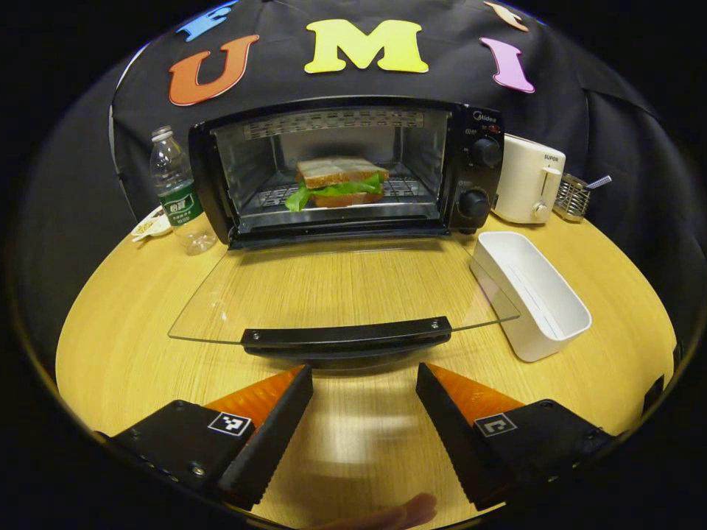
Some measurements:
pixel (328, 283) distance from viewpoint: 0.232 m
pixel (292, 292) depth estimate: 0.227 m
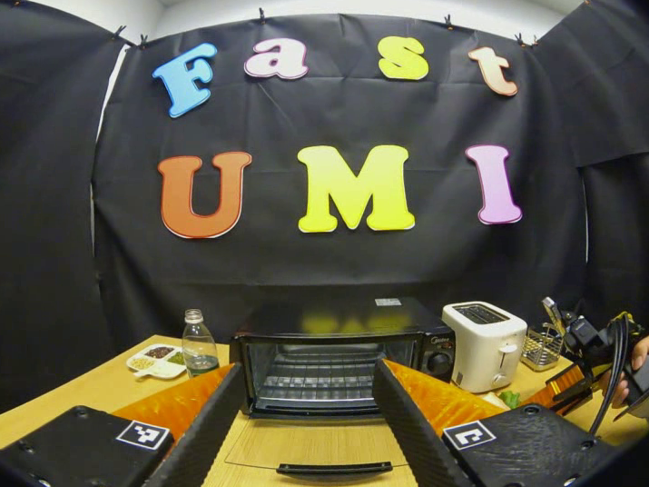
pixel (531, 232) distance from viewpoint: 0.750 m
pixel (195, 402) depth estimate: 0.093 m
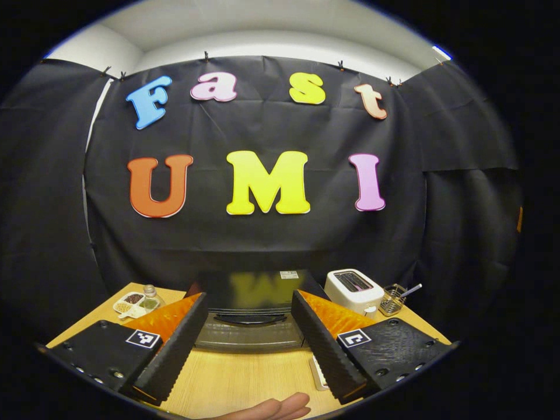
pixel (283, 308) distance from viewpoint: 0.309 m
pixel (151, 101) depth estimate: 0.603 m
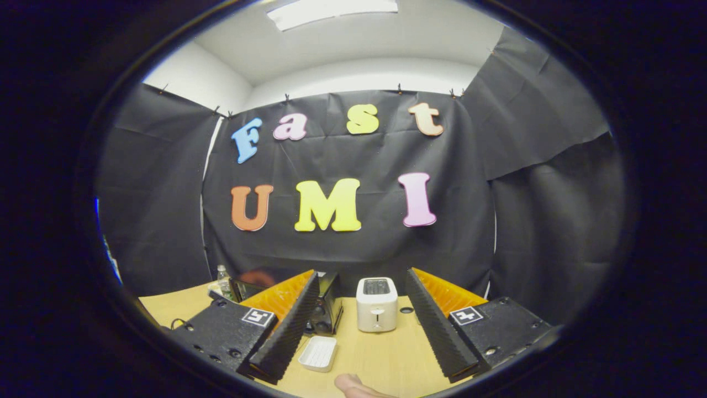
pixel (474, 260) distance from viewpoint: 0.742 m
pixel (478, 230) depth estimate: 0.756 m
